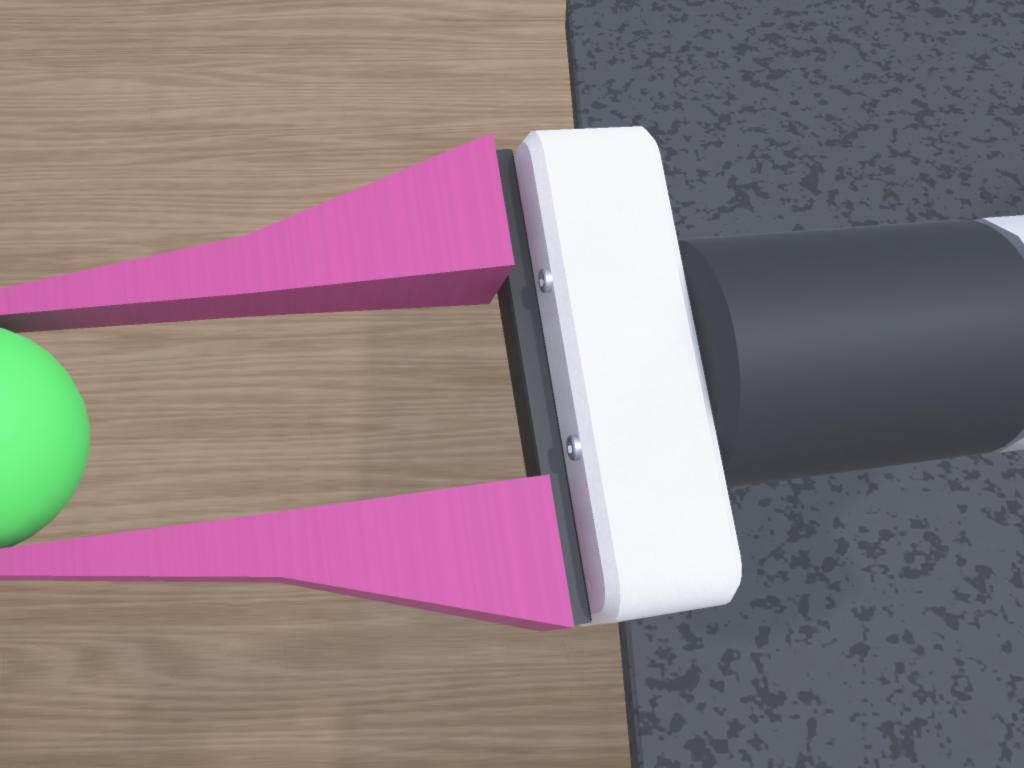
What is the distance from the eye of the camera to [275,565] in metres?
0.20

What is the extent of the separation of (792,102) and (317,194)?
0.95 m

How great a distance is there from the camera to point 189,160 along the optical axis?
155.3 centimetres

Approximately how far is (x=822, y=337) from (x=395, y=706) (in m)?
0.94

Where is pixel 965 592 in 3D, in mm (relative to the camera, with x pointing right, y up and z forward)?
(198, -91, 473)

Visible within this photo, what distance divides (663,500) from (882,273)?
0.07m

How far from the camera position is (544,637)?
1117 mm

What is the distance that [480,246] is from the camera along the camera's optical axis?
0.710ft

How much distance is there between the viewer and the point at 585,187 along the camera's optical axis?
21.7 cm

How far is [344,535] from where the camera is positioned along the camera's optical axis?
20.0 cm

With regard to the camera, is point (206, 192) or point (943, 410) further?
point (206, 192)

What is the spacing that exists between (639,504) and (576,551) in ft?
0.06

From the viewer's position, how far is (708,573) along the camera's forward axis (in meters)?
0.20

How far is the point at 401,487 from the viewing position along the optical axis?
1225 millimetres

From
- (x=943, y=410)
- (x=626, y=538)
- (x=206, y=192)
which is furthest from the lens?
(x=206, y=192)

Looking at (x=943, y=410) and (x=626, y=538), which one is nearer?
(x=626, y=538)

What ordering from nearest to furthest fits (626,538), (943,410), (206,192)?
(626,538)
(943,410)
(206,192)

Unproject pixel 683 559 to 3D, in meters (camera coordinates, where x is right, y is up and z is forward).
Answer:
(0.032, -0.033, 0.202)

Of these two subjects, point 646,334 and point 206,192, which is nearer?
point 646,334

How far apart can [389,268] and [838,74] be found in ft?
1.83

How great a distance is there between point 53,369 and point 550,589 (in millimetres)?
99

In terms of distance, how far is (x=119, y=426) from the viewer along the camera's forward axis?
1276 millimetres

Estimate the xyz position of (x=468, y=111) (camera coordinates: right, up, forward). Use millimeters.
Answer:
(-65, 407, 1616)
